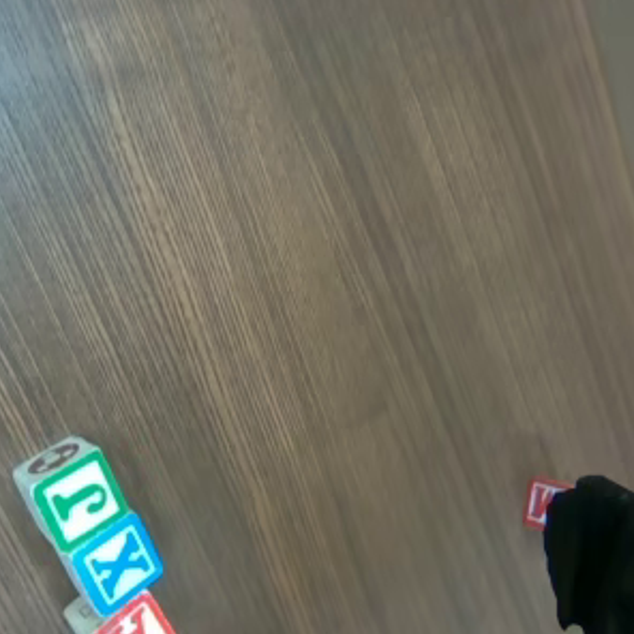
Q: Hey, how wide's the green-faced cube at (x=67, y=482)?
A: In reality, the green-faced cube at (x=67, y=482) is 3 cm wide.
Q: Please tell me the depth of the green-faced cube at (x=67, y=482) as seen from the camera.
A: In this image, the depth of the green-faced cube at (x=67, y=482) is roughly 26 cm.
